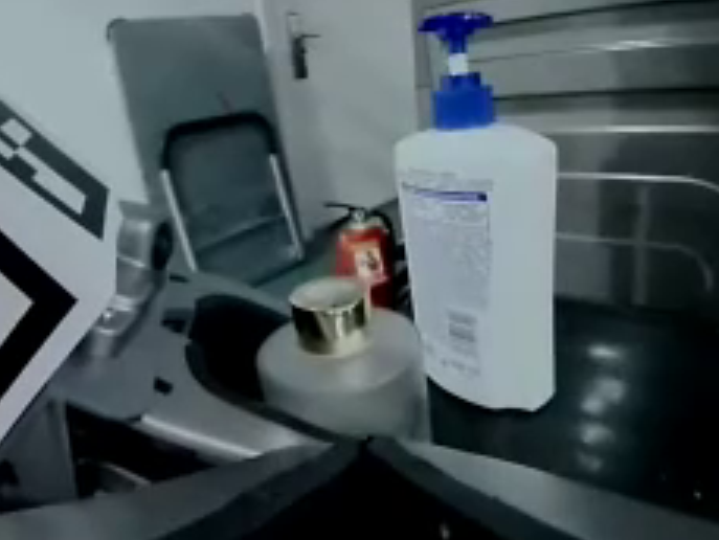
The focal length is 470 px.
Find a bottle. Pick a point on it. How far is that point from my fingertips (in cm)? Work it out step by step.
Where the fingertips would meet: at (329, 438), depth ≈ 10.7 cm
Bottle: at (478, 180), depth ≈ 20.4 cm
Ahead = object depth − fingertip depth = 20.4 − 10.7 = 9.7 cm
Right of the fingertips ≈ 5.9 cm
Down from the fingertips ≈ -6.8 cm
Total distance = √(ahead² + right² + down²) = √(9.7² + 5.9² + (-6.8)²) = 13.2 cm
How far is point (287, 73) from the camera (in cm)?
216.7
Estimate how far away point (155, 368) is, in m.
0.137
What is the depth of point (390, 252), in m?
1.067
